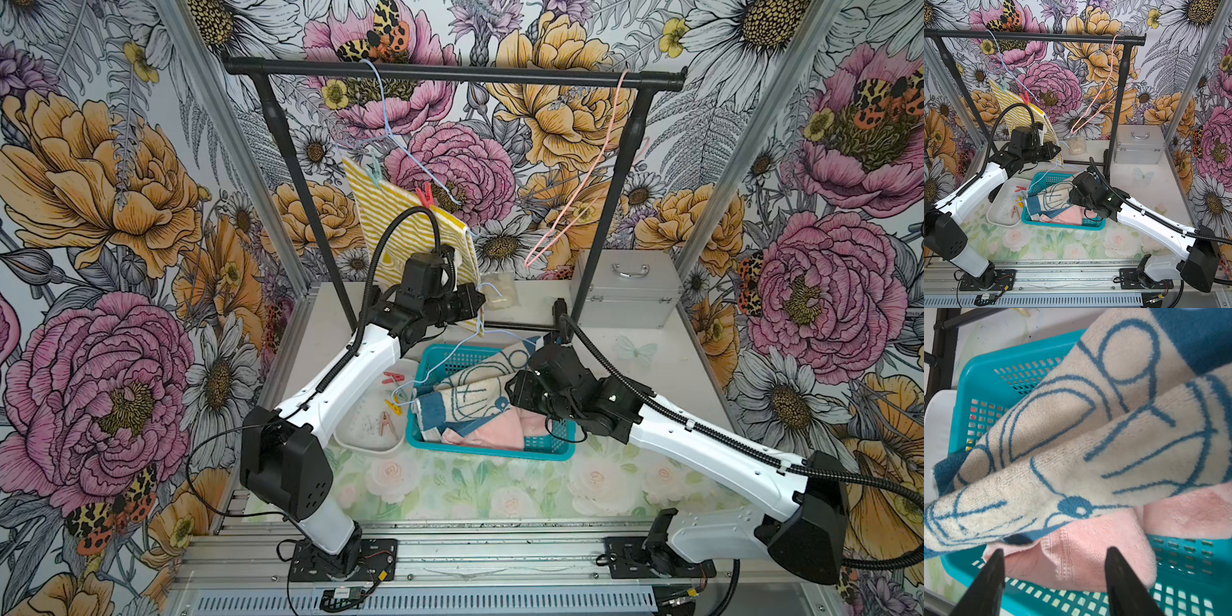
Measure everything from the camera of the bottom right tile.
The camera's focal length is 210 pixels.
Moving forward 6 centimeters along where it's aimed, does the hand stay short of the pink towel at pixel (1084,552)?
yes
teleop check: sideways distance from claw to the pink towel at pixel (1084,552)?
right by 1.3 inches
